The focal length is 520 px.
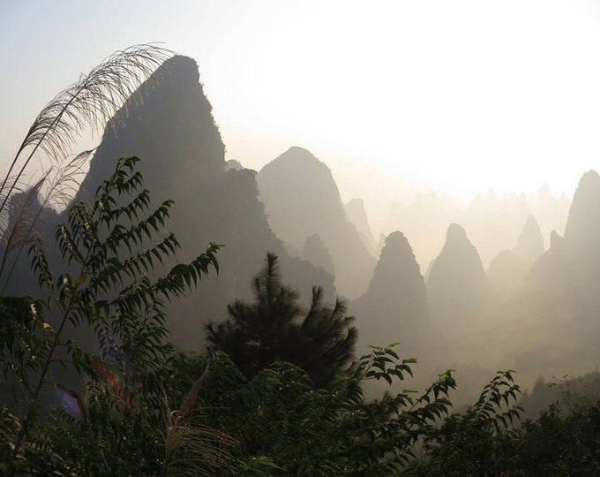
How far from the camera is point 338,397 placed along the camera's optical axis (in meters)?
4.11

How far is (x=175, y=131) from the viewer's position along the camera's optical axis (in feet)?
195

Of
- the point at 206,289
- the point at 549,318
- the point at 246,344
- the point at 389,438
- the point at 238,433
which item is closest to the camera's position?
the point at 389,438

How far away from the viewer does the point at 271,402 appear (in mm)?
4879

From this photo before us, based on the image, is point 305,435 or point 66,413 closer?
point 305,435

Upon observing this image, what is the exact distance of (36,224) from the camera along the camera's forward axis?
4.16 m

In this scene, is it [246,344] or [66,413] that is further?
[246,344]

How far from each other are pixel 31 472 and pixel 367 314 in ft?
197

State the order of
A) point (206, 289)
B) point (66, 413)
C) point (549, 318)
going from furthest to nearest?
point (549, 318), point (206, 289), point (66, 413)

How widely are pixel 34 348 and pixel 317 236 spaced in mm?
71924

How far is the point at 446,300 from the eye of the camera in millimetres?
74188

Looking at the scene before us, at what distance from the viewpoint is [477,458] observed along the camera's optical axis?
6.48 m

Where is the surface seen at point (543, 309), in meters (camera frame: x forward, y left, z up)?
(67.38, -31.80, -9.29)

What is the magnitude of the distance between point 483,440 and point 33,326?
4.46 meters

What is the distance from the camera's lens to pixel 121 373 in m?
3.79

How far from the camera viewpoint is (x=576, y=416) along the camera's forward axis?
11930mm

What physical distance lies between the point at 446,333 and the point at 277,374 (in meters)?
68.8

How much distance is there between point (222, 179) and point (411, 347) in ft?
96.7

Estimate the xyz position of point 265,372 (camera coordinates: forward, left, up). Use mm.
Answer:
(4578, 310, -1188)

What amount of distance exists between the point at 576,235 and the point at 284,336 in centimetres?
7268

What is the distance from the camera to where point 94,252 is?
418cm

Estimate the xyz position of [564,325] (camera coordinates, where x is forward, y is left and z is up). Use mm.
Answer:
(63562, -32612, -10726)

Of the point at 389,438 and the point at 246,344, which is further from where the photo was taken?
the point at 246,344
